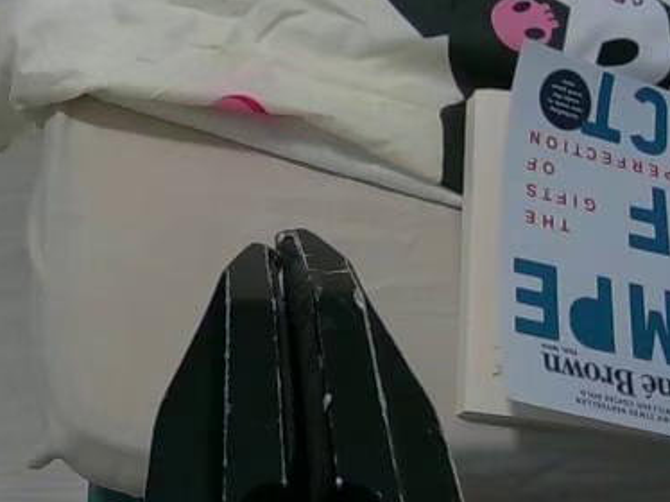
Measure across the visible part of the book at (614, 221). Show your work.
True span ~ 18.7 cm
Endpoints: (610, 428), (618, 76)
Span in pixels = sqrt((618 - 610)**2 + (428 - 76)**2) = 352 px
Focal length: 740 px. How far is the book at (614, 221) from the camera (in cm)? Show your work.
Distance from the camera = focal length * true span / span in pixels = 740 * 18.7 / 352 = 39.3 cm
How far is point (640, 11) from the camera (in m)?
0.426
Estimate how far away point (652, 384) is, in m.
0.351
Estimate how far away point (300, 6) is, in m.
0.458
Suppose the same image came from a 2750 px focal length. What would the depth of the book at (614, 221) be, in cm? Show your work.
Distance from the camera = focal length * true span / span in pixels = 2750 * 18.7 / 352 = 146.1 cm
